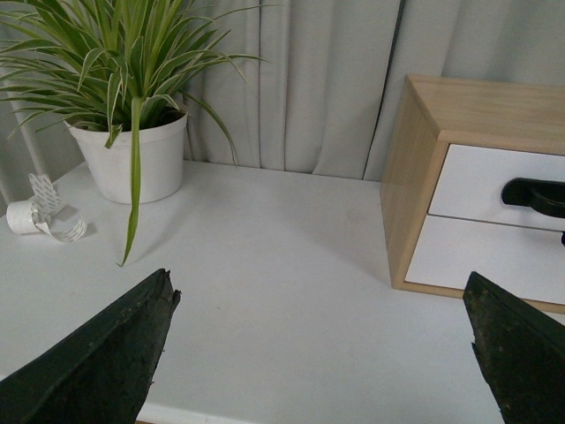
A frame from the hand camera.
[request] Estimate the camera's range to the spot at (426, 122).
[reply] approx. 401 millimetres
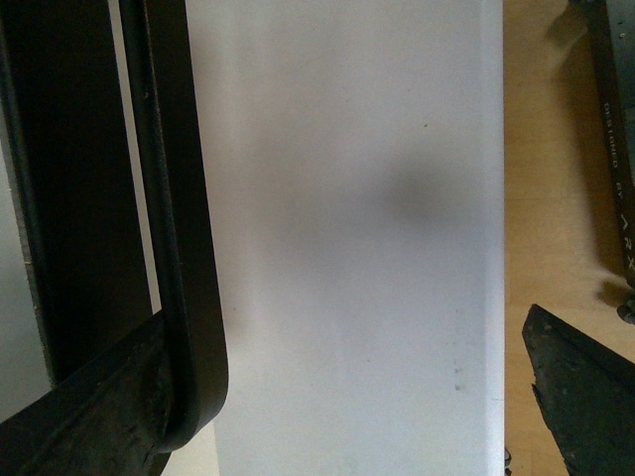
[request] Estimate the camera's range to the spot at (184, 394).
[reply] approx. 87 millimetres
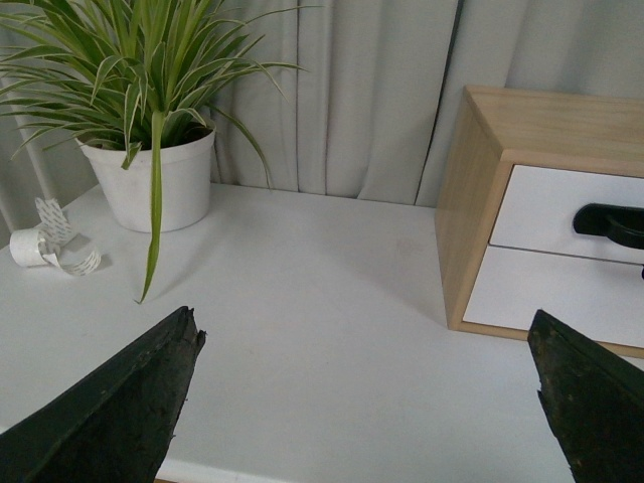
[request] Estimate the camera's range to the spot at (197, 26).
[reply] approx. 523 millimetres
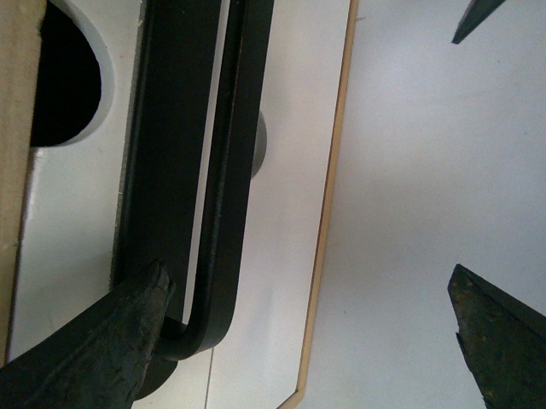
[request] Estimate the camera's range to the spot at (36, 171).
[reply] approx. 84 millimetres
